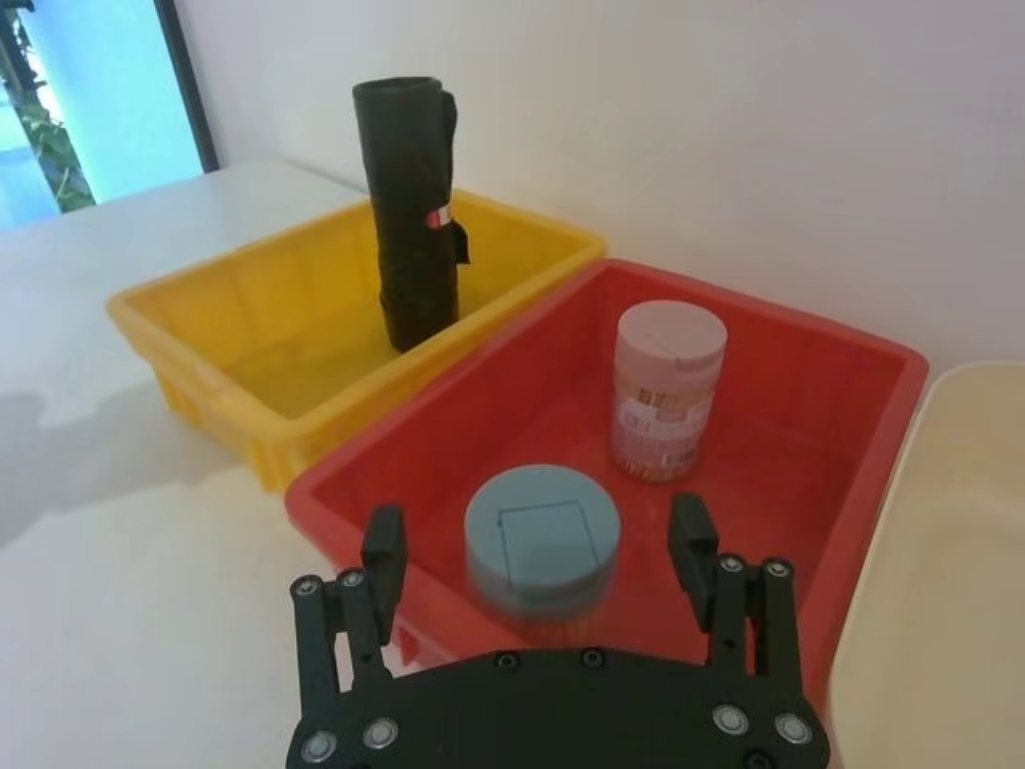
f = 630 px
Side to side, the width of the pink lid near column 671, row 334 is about 4.7 cm.
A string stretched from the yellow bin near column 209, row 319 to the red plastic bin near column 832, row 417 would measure 35.8 cm.
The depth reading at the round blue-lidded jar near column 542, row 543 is 19.0 cm.
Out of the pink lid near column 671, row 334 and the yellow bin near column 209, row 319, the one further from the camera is the yellow bin.
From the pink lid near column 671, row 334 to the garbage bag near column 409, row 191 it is 16.1 cm.
